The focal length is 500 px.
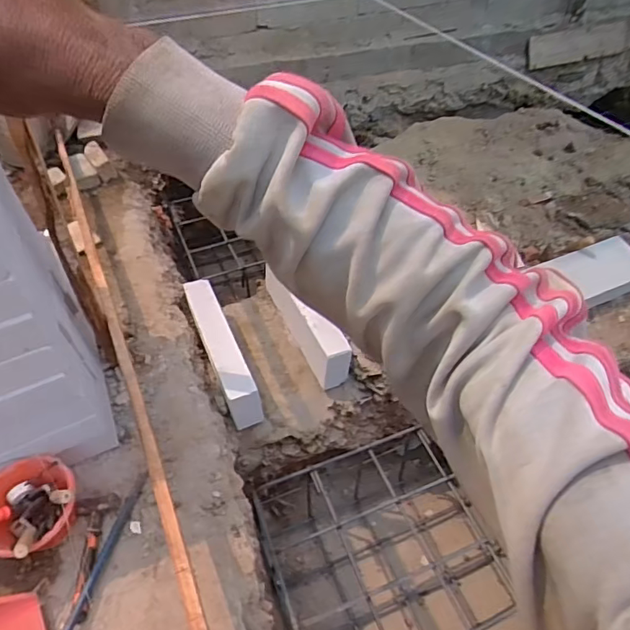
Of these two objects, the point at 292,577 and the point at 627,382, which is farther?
the point at 292,577

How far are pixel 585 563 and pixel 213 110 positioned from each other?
0.26 metres

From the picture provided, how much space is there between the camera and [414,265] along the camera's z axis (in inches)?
10.22

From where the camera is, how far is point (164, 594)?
1.31 m

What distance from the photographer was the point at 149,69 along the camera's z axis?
9.34 inches

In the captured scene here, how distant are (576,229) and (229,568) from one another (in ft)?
6.58

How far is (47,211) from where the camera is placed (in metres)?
1.32

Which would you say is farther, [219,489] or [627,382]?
[219,489]

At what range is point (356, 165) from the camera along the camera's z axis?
257 mm

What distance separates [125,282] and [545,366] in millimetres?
2095

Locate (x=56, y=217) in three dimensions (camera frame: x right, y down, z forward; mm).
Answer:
(-699, -264, 1342)

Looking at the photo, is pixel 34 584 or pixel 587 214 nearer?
pixel 34 584

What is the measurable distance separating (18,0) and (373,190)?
0.18 m

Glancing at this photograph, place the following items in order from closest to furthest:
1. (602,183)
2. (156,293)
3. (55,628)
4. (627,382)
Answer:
1. (627,382)
2. (55,628)
3. (156,293)
4. (602,183)

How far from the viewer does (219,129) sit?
24.4 cm

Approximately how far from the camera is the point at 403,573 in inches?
83.82

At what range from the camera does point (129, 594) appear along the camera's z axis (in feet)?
4.33

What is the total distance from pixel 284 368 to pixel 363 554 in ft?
3.21

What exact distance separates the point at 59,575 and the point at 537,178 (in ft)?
8.48

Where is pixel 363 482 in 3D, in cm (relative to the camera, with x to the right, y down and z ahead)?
(21.4, 73.5, 219.1)

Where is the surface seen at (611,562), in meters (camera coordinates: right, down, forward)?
(0.118, 0.098, 0.197)

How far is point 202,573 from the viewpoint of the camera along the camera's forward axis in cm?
135.7

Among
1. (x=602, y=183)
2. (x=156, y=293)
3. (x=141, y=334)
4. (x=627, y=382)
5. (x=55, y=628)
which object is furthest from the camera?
(x=602, y=183)
